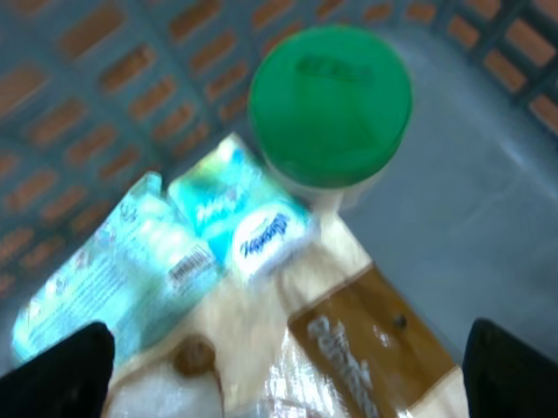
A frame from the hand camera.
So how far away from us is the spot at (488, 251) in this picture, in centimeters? roughly 21.3 cm
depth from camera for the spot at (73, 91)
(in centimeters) roughly 14.7 cm
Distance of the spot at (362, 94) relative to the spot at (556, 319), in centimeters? roughly 16.5 cm
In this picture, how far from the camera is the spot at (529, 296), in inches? roughly 8.1 in
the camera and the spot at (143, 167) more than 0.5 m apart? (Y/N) N
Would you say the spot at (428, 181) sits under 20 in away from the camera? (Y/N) Y
